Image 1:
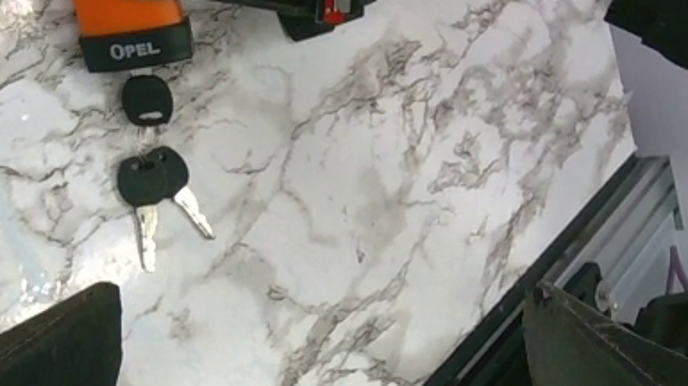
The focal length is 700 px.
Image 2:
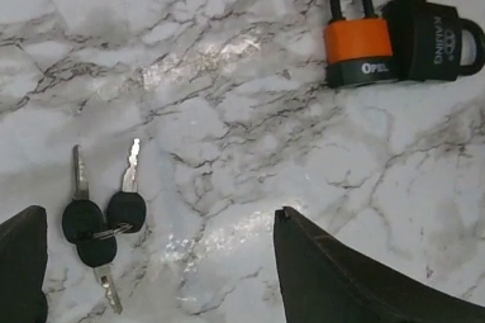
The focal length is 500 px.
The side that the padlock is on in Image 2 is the right.
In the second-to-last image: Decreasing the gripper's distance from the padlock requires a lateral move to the left.
